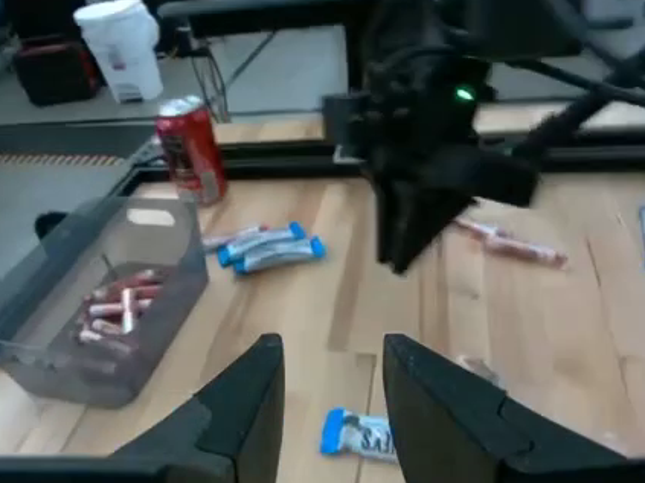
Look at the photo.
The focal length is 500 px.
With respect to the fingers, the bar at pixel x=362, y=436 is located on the right.
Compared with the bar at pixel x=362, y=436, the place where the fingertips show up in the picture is higher.
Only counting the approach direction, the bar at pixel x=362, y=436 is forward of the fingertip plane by 180 mm.
